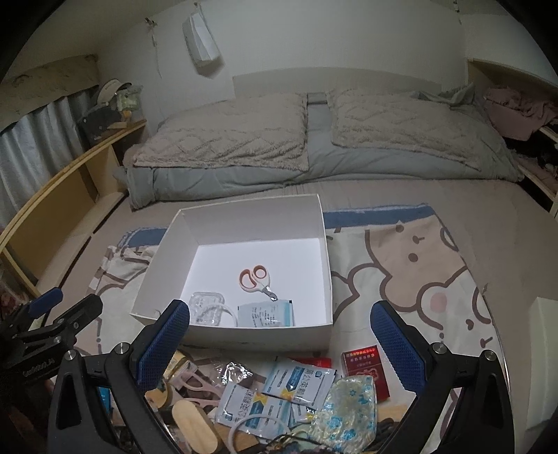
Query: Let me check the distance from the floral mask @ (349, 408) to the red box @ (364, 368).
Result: 6.8 cm
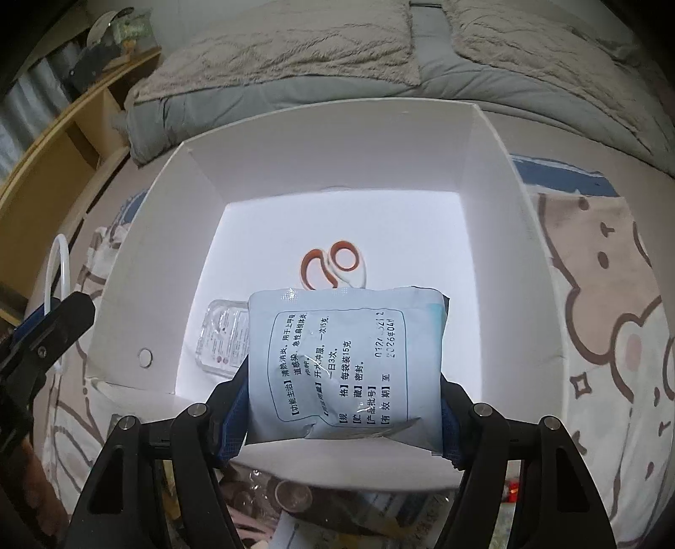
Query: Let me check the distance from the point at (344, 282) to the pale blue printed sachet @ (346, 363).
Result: 15.5 cm
